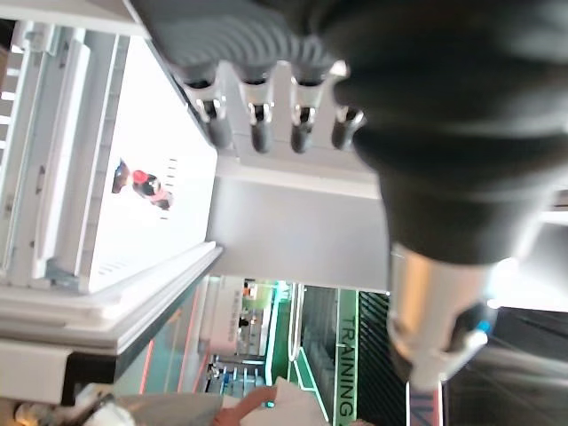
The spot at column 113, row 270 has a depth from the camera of 35.8 centimetres.
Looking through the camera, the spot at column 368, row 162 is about 6.9 centimetres away.
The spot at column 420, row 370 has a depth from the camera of 9.6 centimetres.
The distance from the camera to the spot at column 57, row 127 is 29.1 centimetres.
